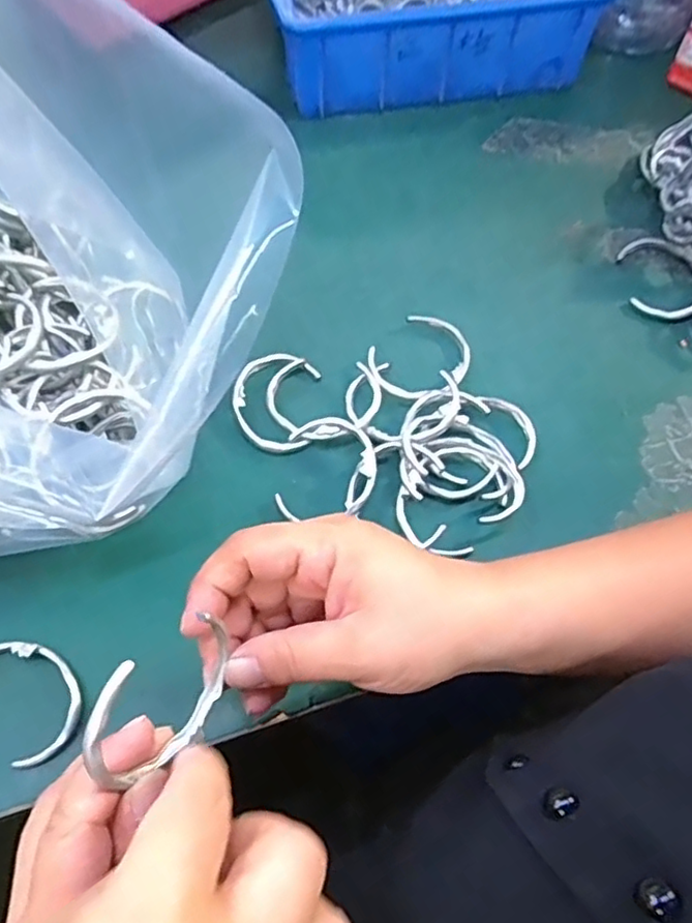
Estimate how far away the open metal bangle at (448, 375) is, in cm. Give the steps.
Edges: (357, 366), (469, 366)
Actual size ≈ 7.0 cm
Apparent size = 469 − 357 = 112 px
Focal length ≈ 640 px
Distance = focal length × actual size ÷ apparent size = 640 × 7.0 ÷ 112 = 40.0 cm
